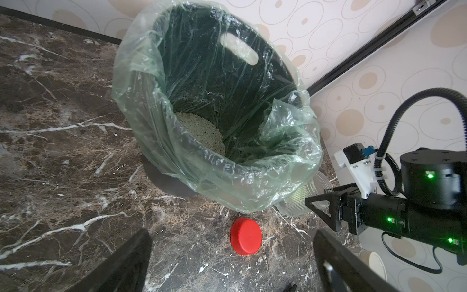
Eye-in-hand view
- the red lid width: 73 mm.
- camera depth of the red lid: 354 mm.
